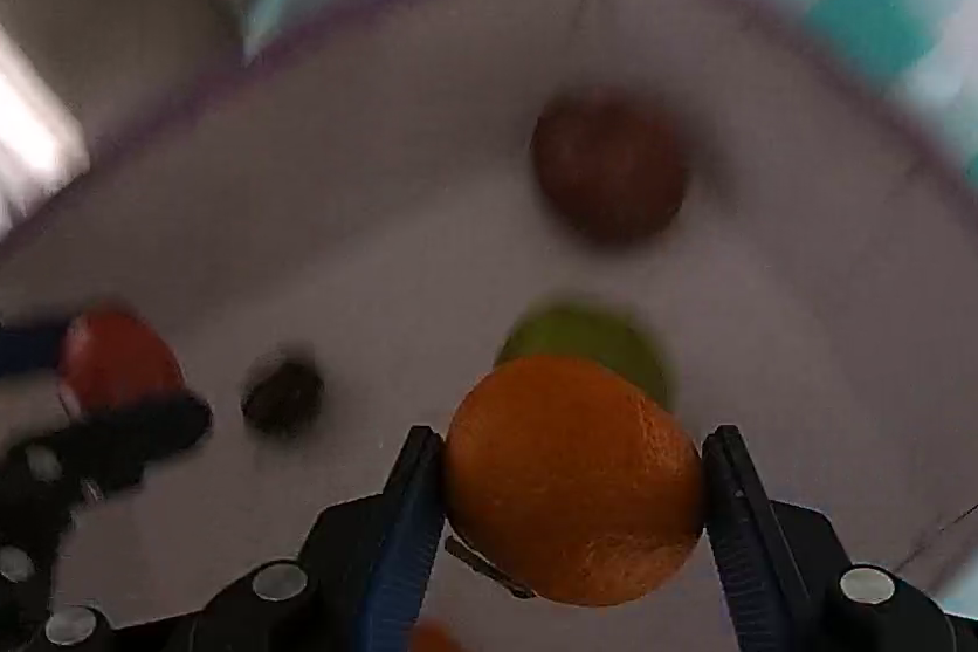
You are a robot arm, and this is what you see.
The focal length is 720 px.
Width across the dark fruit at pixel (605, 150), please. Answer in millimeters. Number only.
59
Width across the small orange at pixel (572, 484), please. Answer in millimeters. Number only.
43
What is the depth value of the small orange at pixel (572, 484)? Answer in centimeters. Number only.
10
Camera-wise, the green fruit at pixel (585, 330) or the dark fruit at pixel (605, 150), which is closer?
green fruit
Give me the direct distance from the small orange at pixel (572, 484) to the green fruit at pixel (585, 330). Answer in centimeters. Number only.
12
